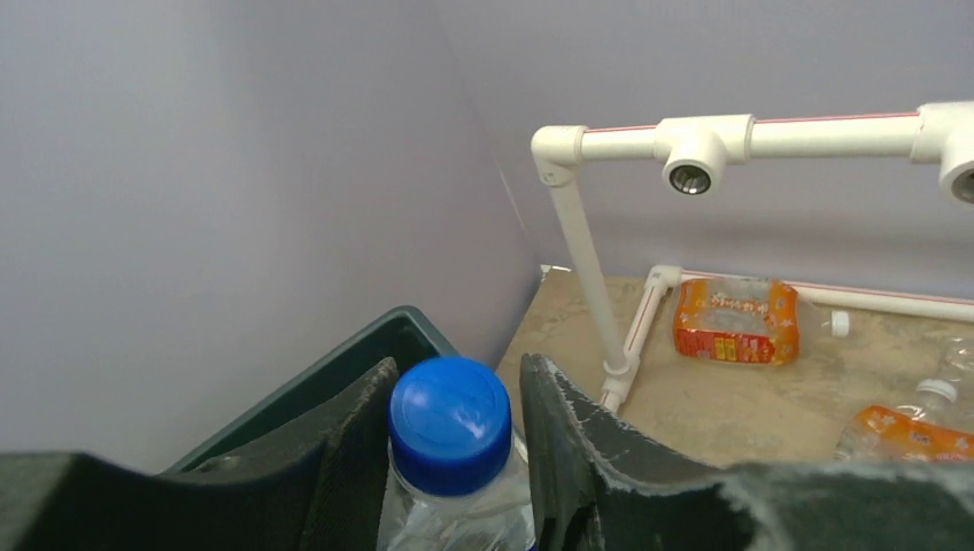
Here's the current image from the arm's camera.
how wide the blue cap is? 2.7 cm
Estimate the distance from the camera to the blue cap. 11.6 cm
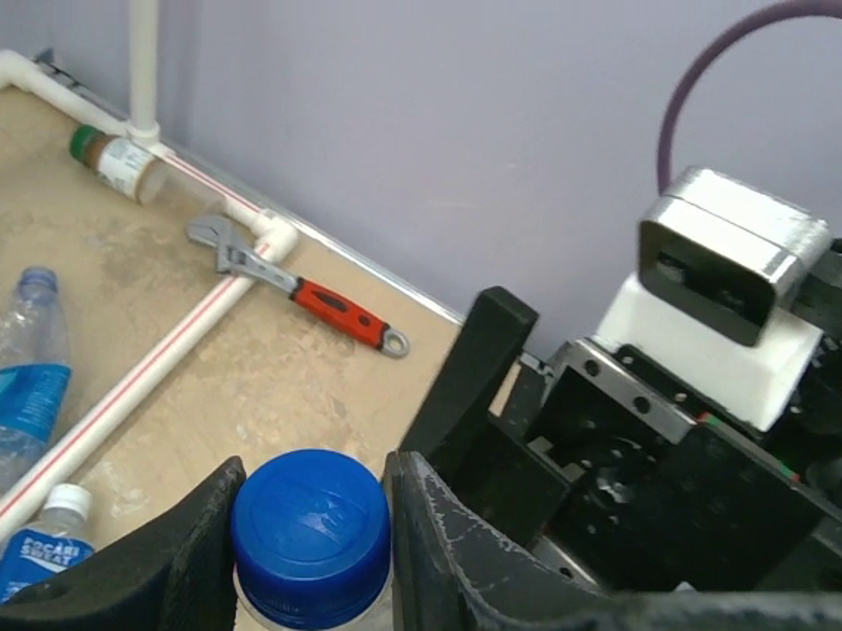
Estimate the distance from the camera to the blue cap @ (311,524). 11.5 cm
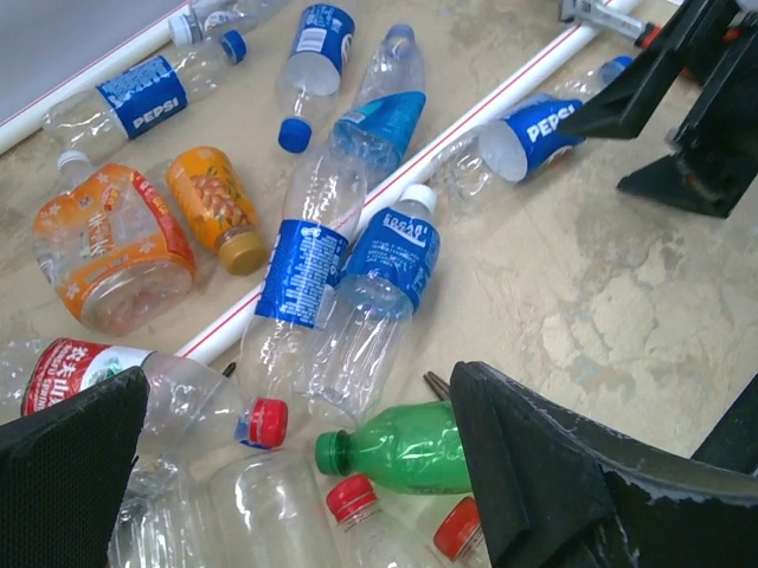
Estimate the distance from the camera to the green cap @ (332,443). 36.6 cm
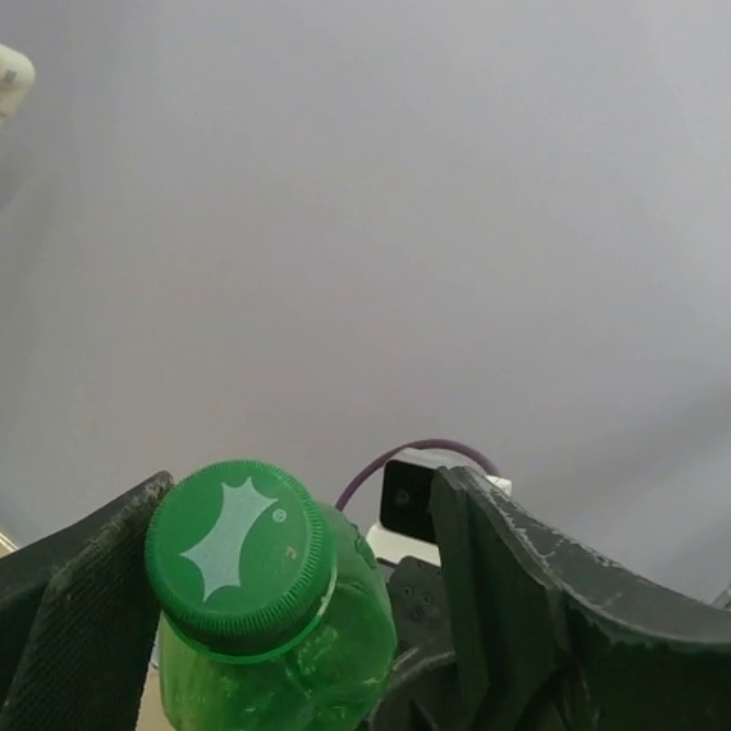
Estimate the distance from the camera to the green bottle. 10.5 cm
